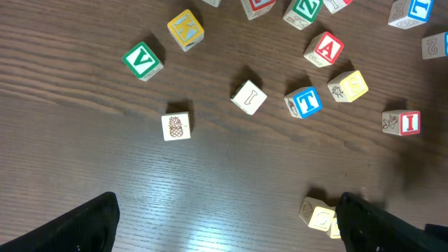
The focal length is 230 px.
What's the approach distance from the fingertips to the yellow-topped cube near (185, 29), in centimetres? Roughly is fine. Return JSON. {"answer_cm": 20}
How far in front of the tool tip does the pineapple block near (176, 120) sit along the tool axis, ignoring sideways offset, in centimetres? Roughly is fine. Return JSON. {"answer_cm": 17}
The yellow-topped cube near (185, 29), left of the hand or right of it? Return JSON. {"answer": "left"}
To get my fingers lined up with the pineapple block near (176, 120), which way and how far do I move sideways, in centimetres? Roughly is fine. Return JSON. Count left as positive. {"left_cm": 6}
